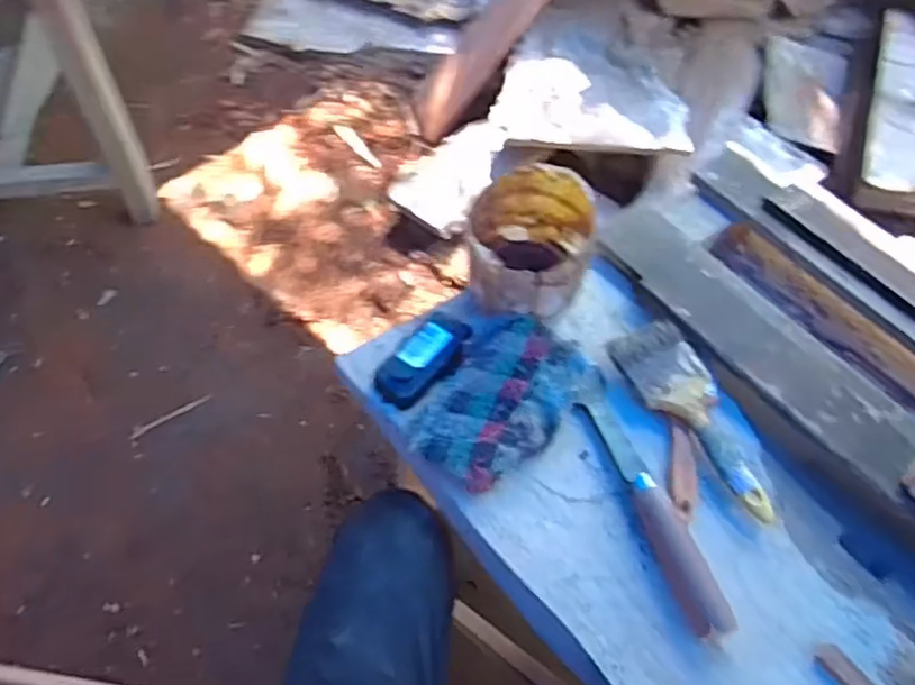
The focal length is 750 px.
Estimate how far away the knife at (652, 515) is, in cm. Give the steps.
Edges: (594, 398), (720, 637)
True size parallel to the image plane ≈ 23.5 cm
Apparent size = √((720 − 594)² + (637 − 398)²) = 270 px
Depth = focal length × true size / apparent size = 750 × 23.5 / 270 = 65.3 cm
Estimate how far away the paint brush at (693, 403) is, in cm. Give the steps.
Edges: (632, 331), (775, 521)
True size parallel to the image plane ≈ 21.8 cm
Apparent size = √((775 − 632)² + (521 − 331)²) = 238 px
Depth = focal length × true size / apparent size = 750 × 21.8 / 238 = 68.7 cm
